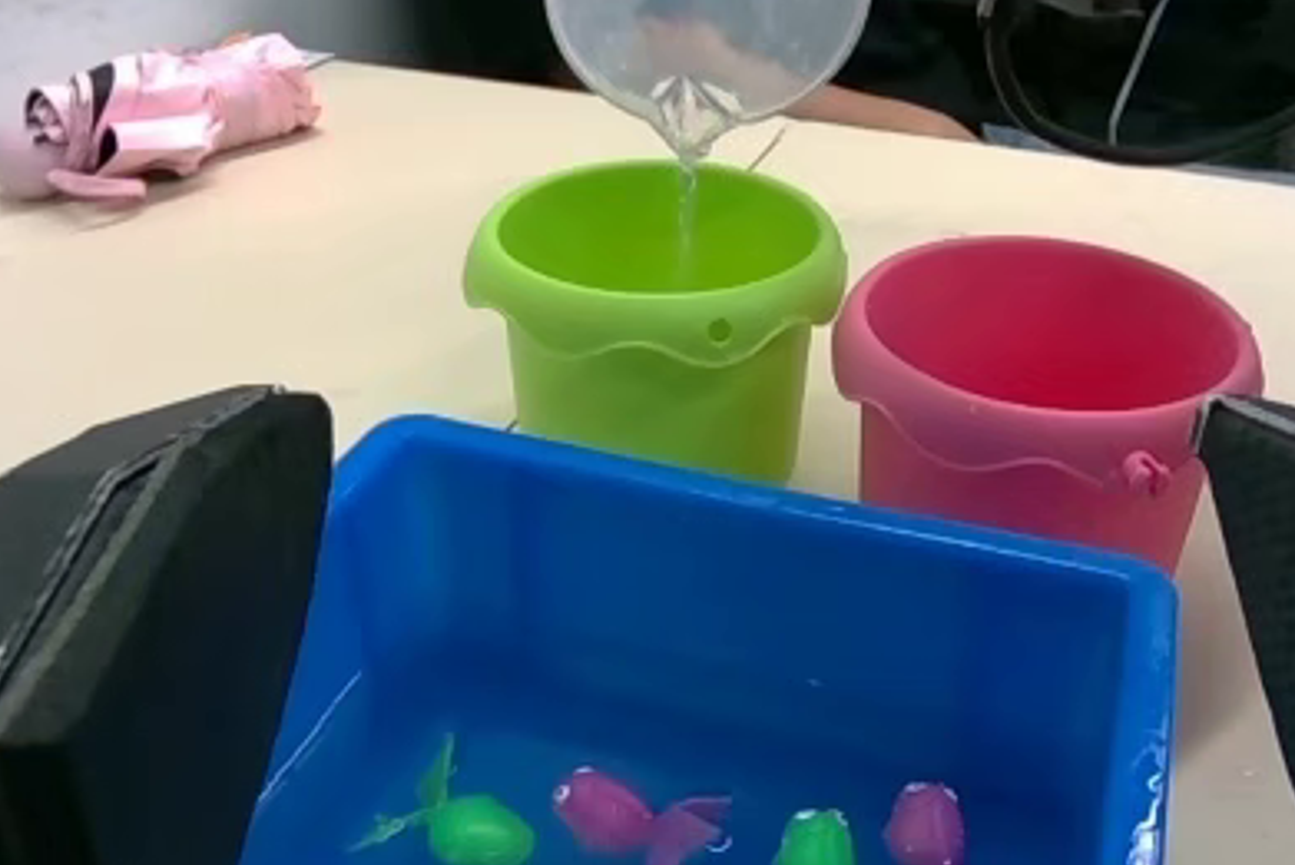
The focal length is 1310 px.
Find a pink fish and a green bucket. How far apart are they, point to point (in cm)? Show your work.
Pink fish: at (604, 810), depth: about 30.3 cm
Green bucket: at (660, 352), depth: about 40.0 cm
Offset across the image: about 10.7 cm
Depth offset = 40.0 - 30.3 = 9.7 cm
Straight-line distance = sqrt(offset across the image^2 + depth offset^2) = sqrt(10.7^2 + 9.7^2) = 14.4 cm
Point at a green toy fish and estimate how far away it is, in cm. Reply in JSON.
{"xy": [816, 860], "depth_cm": 28.5}
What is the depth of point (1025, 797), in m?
0.309
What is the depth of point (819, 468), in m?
0.447
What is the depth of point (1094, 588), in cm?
28.8
